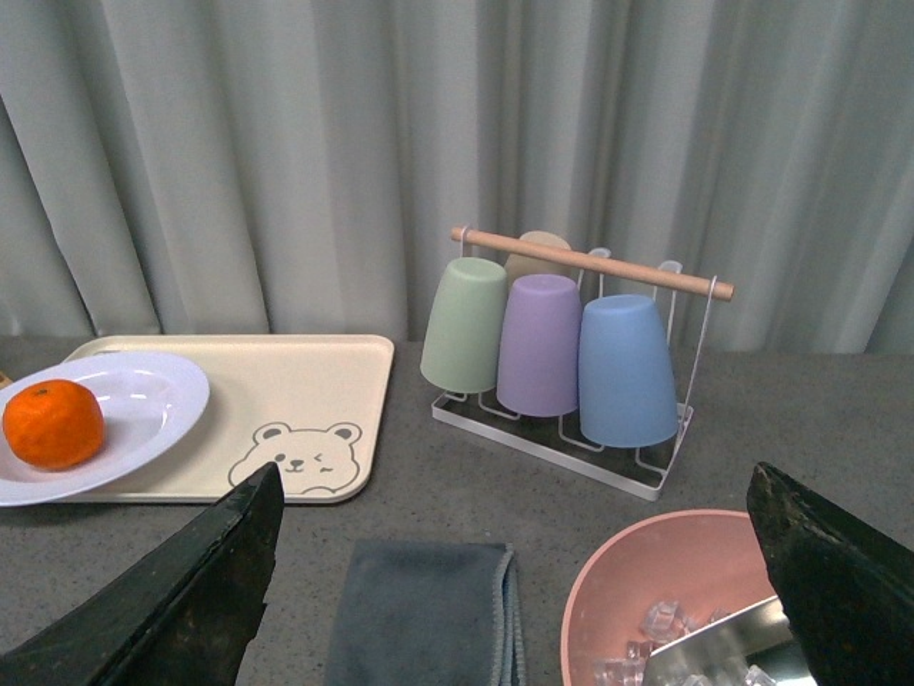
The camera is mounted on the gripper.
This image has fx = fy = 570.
Straight-line distance, gripper fingertips to the grey cloth at pixel (430, 610)? Tell me briefly.
0.316 m.
Measure how far the pink bowl at pixel (696, 558) is from the gripper's fingertips. Tell me briefly.
0.290 m away.
